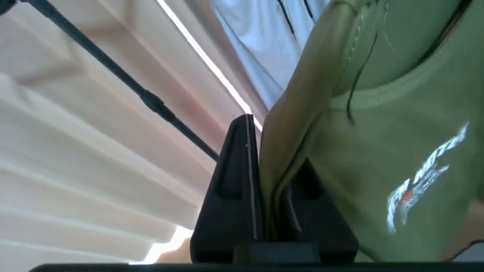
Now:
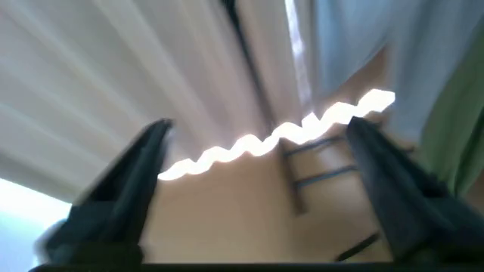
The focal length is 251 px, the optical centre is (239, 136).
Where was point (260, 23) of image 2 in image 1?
[202, 94]
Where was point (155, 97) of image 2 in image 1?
[133, 182]
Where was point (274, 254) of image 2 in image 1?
out of view
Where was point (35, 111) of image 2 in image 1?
[25, 232]
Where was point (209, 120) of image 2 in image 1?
[191, 185]
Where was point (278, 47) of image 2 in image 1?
[226, 107]
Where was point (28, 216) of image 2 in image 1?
out of view
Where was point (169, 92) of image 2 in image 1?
[144, 174]
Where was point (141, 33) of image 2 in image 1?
[99, 139]
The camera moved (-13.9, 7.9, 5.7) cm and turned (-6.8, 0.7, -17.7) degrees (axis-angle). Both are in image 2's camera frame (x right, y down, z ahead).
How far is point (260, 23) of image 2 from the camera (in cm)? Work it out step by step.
In image 1: (202, 94)
Lens distortion: small
With the camera's turn undone = (202, 94) rotated by (6.8, -0.7, 17.7) degrees = (217, 53)
Disparity in x = 217 − 260 = -43 px
Pixels from centre = 217 − 239 = -22 px
Depth = (focal length × move right − pixels from centre × move ahead) / disparity = (251 × (-13.9) − (-22) × 5.7) / (-43) = (-3488.9 − (-125.4)) / (-43) = -3363.5 / (-43) = 78.2 cm
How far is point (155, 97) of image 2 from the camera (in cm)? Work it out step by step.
In image 1: (133, 182)
Lens distortion: small
With the camera's turn undone = (133, 182) rotated by (6.8, -0.7, 17.7) degrees = (126, 118)
Disparity in x = 126 − 155 = -29 px
Pixels from centre = 126 − 239 = -113 px
Depth = (focal length × move right − pixels from centre × move ahead) / disparity = (251 × (-13.9) − (-113) × 5.7) / (-29) = (-3488.9 − (-644.1)) / (-29) = -2844.8 / (-29) = 98.1 cm
